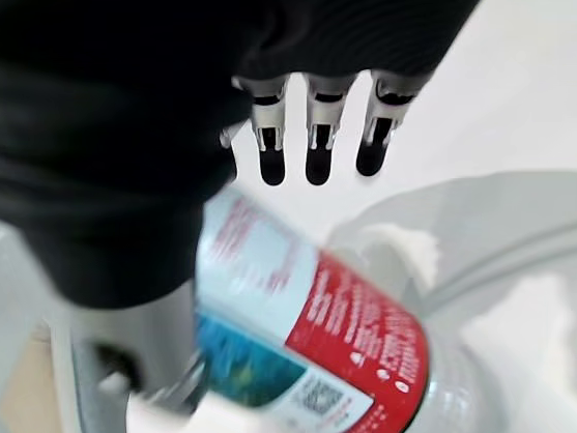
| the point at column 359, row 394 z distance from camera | 9.7 cm |
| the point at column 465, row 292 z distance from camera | 17.0 cm |
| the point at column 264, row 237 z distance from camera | 9.2 cm |
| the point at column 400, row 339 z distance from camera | 10.7 cm |
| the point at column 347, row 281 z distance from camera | 10.4 cm |
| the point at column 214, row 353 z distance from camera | 7.9 cm |
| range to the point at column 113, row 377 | 7.2 cm |
